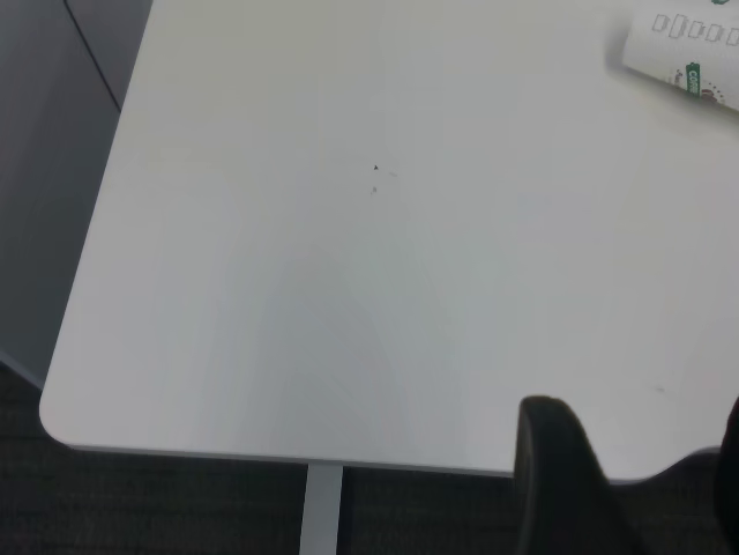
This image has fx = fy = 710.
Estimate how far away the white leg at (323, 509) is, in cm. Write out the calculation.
Physical size ~ 6.0 cm
Edge pixels: (304, 508), (339, 511)
Apparent size = sqrt((339 - 304)**2 + (511 - 508)**2) = 35 px
Distance = focal length * physical size / apparent size = 710 * 6.0 / 35 = 121.7 cm
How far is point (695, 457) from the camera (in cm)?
46.8
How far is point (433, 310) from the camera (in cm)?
51.0
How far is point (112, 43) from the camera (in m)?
1.213
